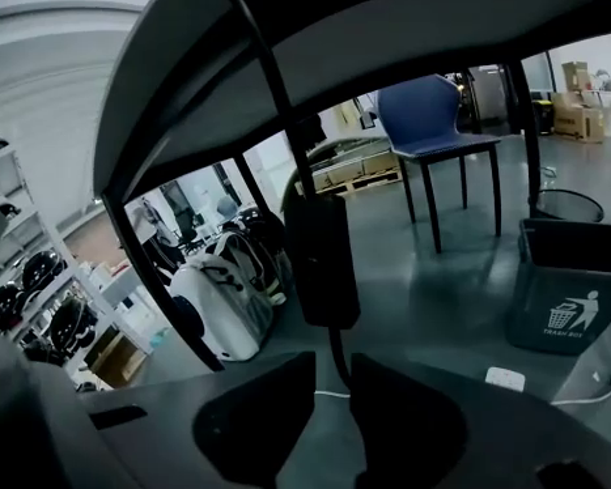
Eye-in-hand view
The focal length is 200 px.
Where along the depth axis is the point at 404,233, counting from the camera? 981 millimetres.
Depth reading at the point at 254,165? 3349 millimetres.
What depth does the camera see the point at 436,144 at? 681 millimetres.
